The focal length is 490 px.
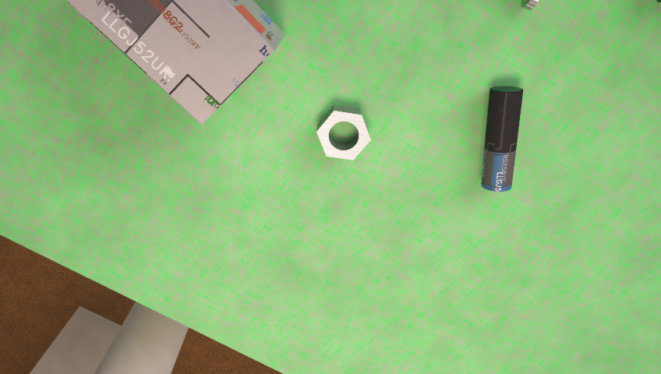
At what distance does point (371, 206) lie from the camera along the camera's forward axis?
37.1 centimetres

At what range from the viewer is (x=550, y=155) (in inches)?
14.06

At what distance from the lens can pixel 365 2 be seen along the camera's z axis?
12.40 inches

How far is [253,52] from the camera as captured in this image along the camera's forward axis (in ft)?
0.817

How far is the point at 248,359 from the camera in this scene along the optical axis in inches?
52.77

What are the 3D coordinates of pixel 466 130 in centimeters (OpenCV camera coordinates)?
(9.6, -4.0, 34.9)

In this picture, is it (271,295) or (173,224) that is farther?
(271,295)

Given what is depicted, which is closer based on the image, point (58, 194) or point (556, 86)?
point (556, 86)

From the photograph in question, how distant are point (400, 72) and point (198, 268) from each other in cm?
21.4

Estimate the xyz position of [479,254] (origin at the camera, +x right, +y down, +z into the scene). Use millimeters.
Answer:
(117, 53, 388)

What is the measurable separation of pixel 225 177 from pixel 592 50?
0.873 ft

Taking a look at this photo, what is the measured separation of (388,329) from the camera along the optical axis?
16.37 inches

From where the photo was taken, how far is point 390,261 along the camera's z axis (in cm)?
39.0

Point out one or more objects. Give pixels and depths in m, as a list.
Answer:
- box [189, 44]: 0.247 m
- battery [501, 137]: 0.330 m
- nut [343, 147]: 0.341 m

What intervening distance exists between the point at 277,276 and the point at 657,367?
345mm

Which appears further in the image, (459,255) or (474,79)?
(459,255)

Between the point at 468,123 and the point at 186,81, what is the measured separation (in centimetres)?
19.4

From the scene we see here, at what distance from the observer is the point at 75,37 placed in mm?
321
